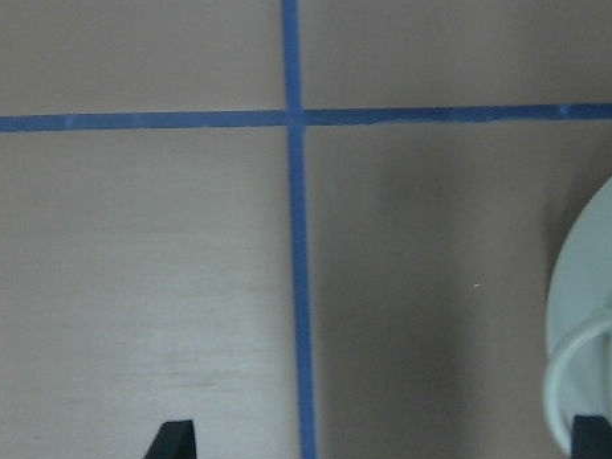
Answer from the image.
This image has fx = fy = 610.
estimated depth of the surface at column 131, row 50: 39.2cm
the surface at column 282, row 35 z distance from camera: 38.6cm
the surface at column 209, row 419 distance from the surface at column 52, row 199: 17.6cm
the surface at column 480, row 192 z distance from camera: 38.6cm
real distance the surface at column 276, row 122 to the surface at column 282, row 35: 5.5cm
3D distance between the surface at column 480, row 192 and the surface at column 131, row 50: 23.9cm
